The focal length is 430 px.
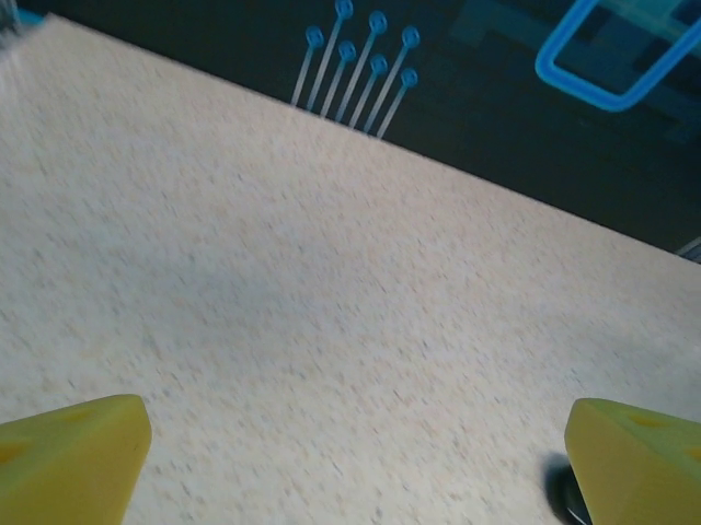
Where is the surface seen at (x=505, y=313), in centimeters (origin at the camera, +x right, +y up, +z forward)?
(16.0, -5.3, 43.8)

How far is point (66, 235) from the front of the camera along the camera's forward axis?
31.5cm

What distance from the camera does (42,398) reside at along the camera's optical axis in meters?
0.253

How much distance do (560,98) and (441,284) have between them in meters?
0.256

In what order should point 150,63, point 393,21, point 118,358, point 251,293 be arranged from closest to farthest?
point 118,358 → point 251,293 → point 393,21 → point 150,63

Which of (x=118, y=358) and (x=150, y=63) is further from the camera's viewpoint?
(x=150, y=63)

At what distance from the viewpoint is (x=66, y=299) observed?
29.0 centimetres

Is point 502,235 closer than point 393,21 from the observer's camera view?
No

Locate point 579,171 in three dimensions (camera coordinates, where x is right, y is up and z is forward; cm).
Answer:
(29.6, 11.7, 54.6)

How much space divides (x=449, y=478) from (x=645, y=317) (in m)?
0.370

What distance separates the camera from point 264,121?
1.548 feet

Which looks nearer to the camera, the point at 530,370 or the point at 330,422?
the point at 330,422

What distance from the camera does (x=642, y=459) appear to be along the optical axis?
70 mm

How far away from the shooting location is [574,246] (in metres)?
0.557

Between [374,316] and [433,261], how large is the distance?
0.343 feet

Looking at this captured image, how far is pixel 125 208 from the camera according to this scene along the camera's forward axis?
346 millimetres

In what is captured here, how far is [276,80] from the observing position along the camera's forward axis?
485 mm

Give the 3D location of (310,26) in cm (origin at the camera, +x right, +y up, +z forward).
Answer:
(-4.1, 24.3, 43.8)

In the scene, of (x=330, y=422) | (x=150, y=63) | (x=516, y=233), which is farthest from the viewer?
(x=516, y=233)

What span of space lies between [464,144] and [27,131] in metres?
0.451

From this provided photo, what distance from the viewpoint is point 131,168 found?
372 millimetres

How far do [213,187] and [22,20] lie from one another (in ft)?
0.967

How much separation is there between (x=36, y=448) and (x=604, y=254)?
0.642 meters
